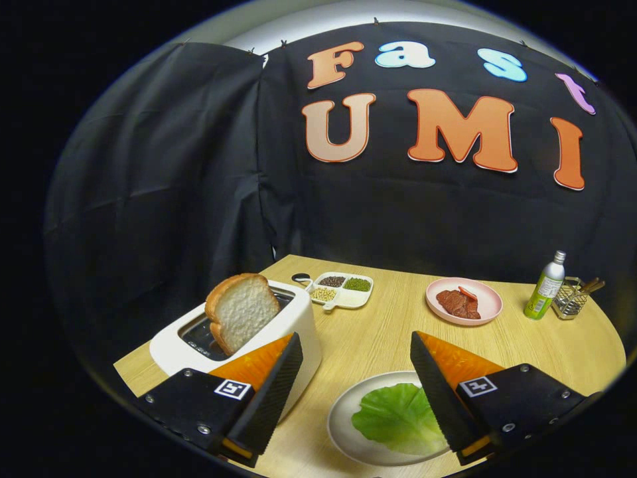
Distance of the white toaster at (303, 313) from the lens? around 24.2 cm
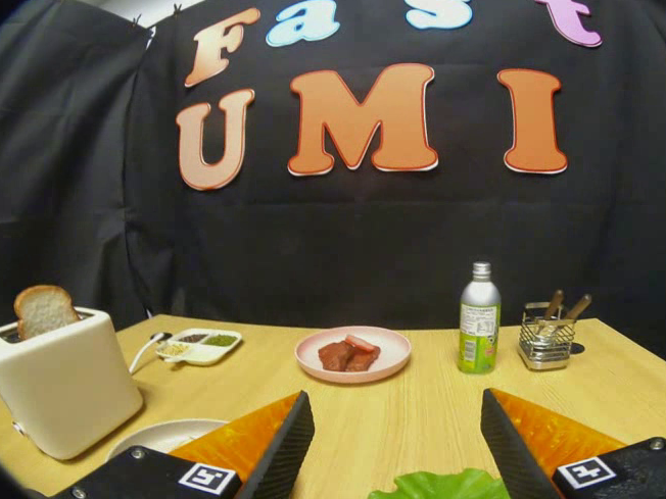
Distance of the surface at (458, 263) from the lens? around 75.4 cm
